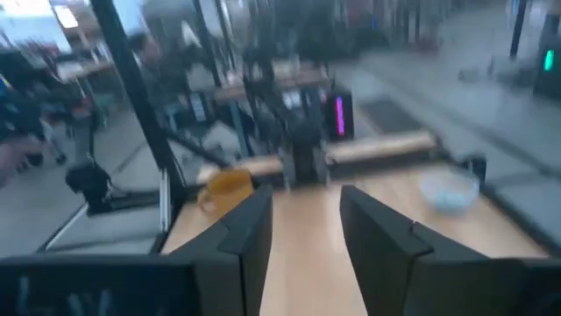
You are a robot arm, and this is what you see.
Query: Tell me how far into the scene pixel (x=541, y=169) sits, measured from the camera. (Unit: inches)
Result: Somewhere near 78.7 in.
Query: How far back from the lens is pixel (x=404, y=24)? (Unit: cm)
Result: The depth is 448.9 cm.
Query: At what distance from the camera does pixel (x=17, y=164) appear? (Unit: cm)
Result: Roughly 314.2 cm from the viewpoint.
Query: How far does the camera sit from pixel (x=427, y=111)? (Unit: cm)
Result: About 325.0 cm.
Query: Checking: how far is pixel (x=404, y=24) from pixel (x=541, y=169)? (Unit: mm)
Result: I get 3335 mm.
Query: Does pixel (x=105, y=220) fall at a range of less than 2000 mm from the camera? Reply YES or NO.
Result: YES
